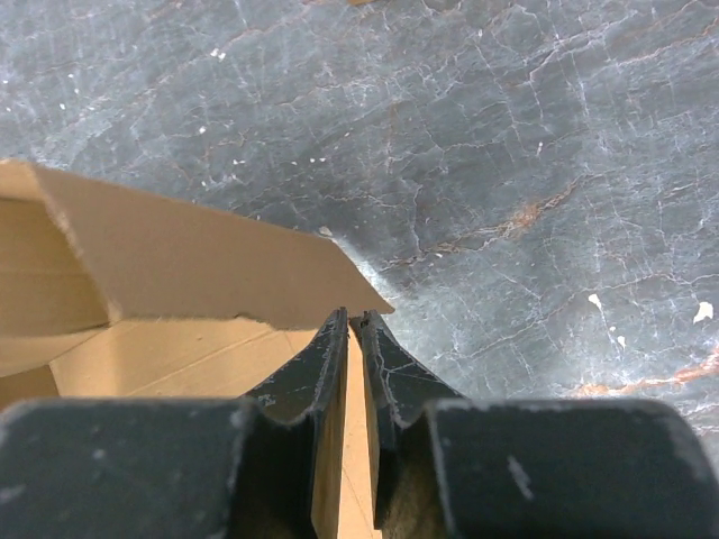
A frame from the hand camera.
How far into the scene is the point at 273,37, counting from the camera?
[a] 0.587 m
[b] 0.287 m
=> b
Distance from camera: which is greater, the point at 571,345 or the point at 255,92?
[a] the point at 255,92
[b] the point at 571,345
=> a
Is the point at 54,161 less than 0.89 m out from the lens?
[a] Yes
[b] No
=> a
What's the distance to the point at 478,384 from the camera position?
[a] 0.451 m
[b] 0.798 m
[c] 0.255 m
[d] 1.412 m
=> c
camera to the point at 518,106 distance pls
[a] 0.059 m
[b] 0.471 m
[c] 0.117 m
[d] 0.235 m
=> d
